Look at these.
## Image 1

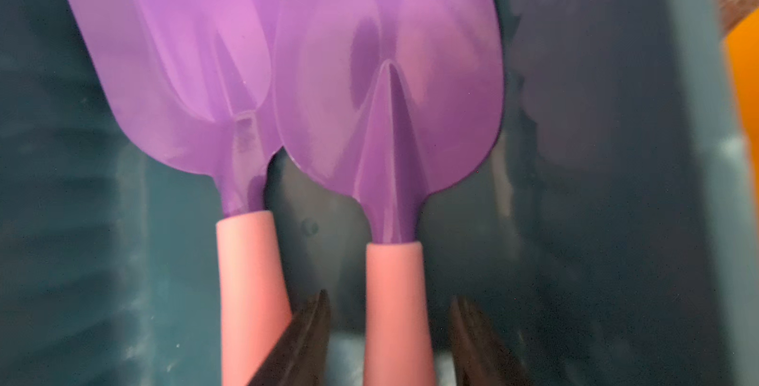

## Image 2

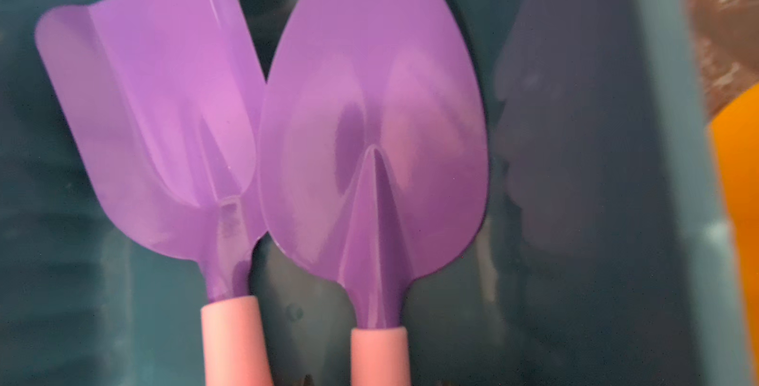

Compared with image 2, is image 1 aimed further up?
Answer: no
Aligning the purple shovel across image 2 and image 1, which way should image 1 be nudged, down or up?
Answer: down
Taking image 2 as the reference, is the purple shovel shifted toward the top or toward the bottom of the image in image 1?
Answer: toward the top
